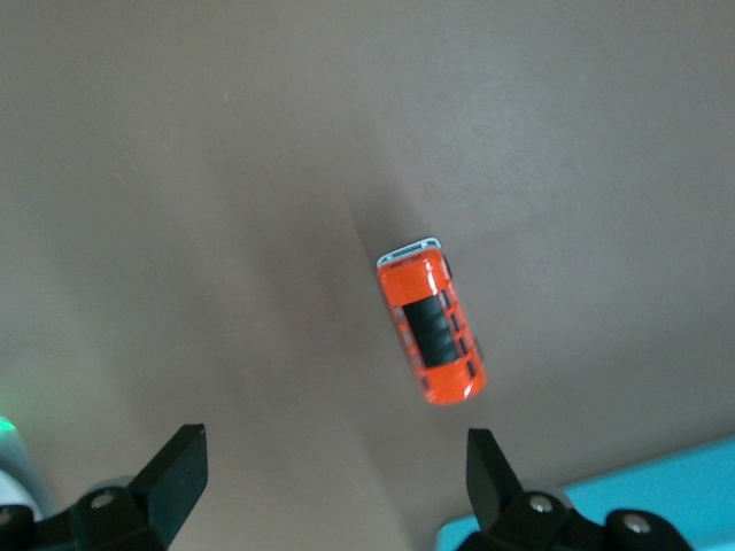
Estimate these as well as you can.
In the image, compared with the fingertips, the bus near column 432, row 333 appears higher.
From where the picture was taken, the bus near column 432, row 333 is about 0.31 m away.
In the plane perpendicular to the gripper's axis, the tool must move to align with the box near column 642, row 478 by 0.23 m right and 0.12 m down.
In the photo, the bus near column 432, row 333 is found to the right of the gripper.
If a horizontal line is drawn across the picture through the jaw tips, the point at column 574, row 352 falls above it.
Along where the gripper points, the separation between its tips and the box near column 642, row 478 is 0.18 m.
